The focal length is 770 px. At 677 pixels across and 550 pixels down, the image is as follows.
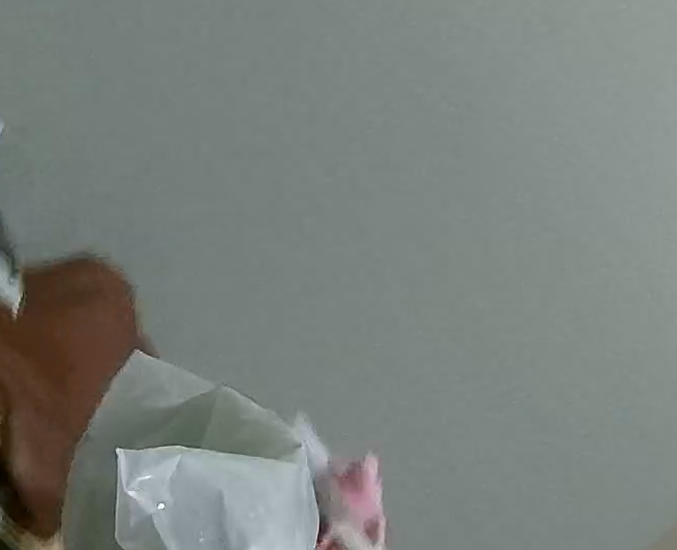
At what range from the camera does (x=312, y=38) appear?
2.001ft

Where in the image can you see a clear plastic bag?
(222, 548)

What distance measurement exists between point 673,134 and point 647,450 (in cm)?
36.6

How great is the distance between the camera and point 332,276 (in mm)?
679

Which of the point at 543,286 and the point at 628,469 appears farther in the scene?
the point at 628,469

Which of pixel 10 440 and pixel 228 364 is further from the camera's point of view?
pixel 228 364

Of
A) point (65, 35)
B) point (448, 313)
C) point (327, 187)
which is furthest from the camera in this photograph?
point (448, 313)

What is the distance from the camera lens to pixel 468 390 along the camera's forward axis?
751mm

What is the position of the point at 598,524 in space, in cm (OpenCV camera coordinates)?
(32.3, 29.0, 86.1)

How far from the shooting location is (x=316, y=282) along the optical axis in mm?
677

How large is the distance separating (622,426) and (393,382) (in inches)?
11.53

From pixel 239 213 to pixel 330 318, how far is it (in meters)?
0.13

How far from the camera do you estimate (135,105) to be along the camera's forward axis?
59.2 cm

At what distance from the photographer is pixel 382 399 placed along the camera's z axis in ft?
2.40

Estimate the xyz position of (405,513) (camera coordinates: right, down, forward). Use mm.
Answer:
(74, 248, 783)

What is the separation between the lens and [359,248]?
26.62 inches

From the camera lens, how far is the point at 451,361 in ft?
2.41

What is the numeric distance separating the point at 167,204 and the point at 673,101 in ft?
1.63
